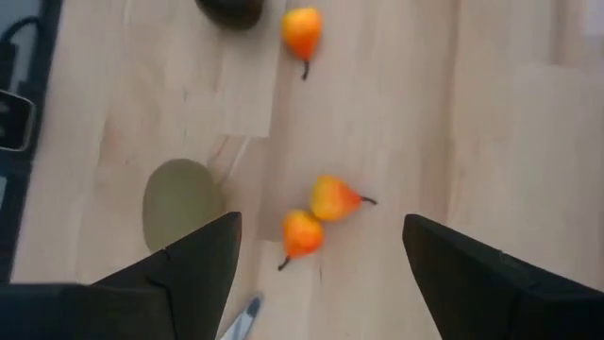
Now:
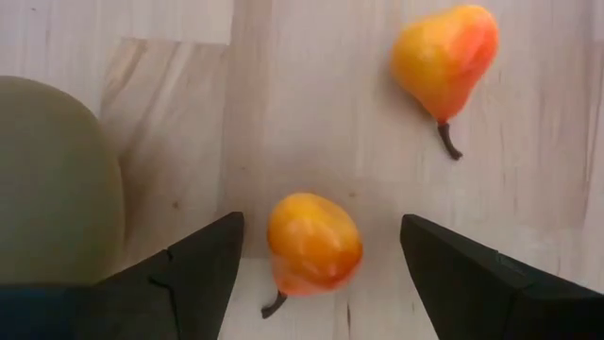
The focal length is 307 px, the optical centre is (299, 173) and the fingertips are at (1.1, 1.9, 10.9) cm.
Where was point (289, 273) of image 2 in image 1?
[292, 246]
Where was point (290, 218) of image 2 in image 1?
[292, 219]
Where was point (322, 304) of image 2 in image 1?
[308, 262]
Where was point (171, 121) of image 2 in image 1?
[239, 172]
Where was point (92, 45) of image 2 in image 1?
[204, 137]
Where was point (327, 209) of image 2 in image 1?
[307, 217]
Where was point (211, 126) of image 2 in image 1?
[258, 175]
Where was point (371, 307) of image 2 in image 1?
[332, 266]
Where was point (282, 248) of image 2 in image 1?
[288, 233]
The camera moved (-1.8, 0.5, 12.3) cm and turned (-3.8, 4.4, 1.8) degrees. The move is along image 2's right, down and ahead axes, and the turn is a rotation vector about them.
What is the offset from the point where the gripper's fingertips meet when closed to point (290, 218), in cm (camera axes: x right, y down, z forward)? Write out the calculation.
Same point in image 1: (292, 219)
Lens distortion: small
Without the rotation = (292, 219) rotated by (3.8, -4.4, -1.8) degrees = (270, 199)
Disparity in x = 270 - 290 = -20 px
Pixels from centre = 270 - 299 = -29 px
Depth = (focal length * move right - pixels from centre * move ahead) / disparity = (307 * (-1.8) - (-29) * 12.3) / (-20) = (-552.6 - (-356.7)) / (-20) = -195.9 / (-20) = 9.8 cm
Right of the camera = (x - centre x) * depth / focal length = (290 - 299) * 9.8 / 307 = -0.3 cm
Down from the camera = (y - centre y) * depth / focal length = (218 - 173) * 9.8 / 307 = 1.4 cm
Offset = (right, down, depth) - fingertips = (-0.3, 1.4, 9.8) - (1.1, 1.9, 10.9) = (-1.4, -0.5, -1.1) cm
Is that point where the fingertips would close? yes
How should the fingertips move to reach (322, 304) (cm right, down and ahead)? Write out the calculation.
Same point in image 1: (308, 262)
Lens distortion: small
Without the rotation = (308, 262) rotated by (3.8, -4.4, -1.8) degrees = (287, 240)
Disparity in y = 240 - 304 = -64 px
Pixels from centre = 240 - 173 = 67 px
Depth = (focal length * move down - pixels from centre * move ahead) / disparity = (307 * 0.5 - 67 * 12.3) / (-64) = (153.5 - 824.1) / (-64) = -670.6 / (-64) = 10.5 cm
Right of the camera = (x - centre x) * depth / focal length = (322 - 299) * 10.5 / 307 = 0.8 cm
Down from the camera = (y - centre y) * depth / focal length = (304 - 173) * 10.5 / 307 = 4.5 cm
Offset = (right, down, depth) - fingertips = (0.8, 4.5, 10.5) - (1.1, 1.9, 10.9) = (-0.3, 2.6, -0.4) cm
Is that point where the fingertips would close? no
